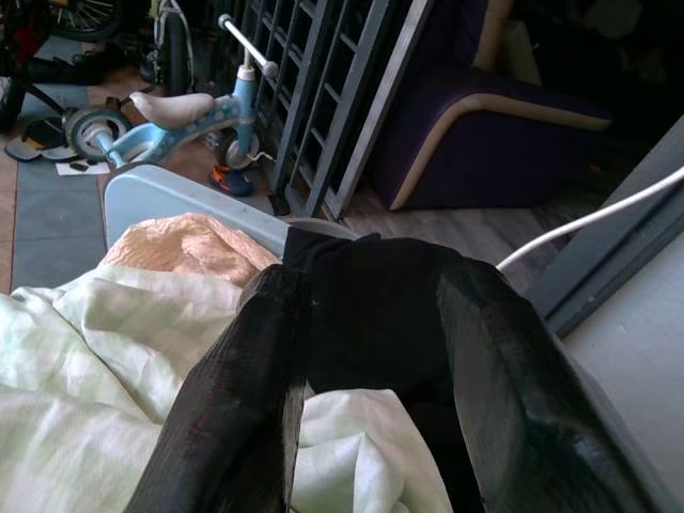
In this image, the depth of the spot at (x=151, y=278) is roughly 0.295 m.
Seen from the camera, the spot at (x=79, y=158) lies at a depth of 1.201 m.
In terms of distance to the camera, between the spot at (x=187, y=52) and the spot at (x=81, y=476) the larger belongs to the spot at (x=187, y=52).
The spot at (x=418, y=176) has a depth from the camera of 1.346 m.
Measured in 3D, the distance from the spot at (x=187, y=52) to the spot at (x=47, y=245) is 0.654 m.
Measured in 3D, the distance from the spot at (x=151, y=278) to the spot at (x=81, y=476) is 0.136 m.
